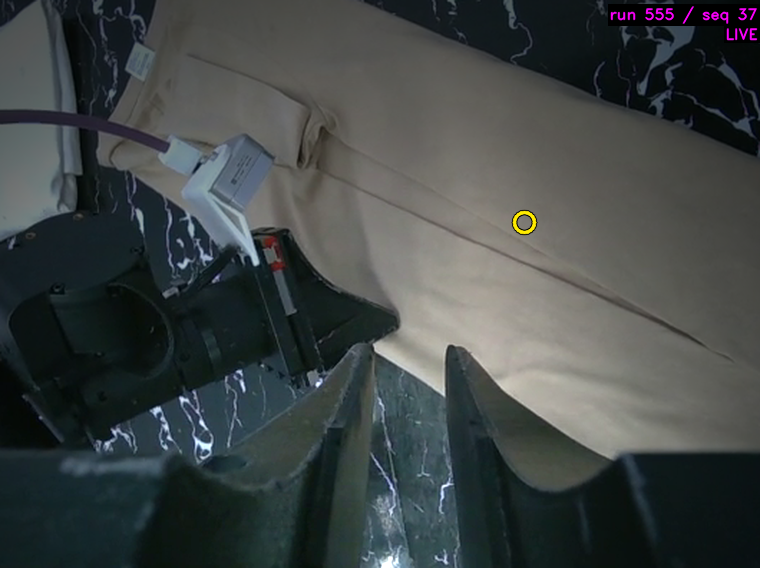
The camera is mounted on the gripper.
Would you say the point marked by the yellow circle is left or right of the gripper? Right.
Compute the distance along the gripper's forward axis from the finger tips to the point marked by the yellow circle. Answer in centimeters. 19.5 cm.
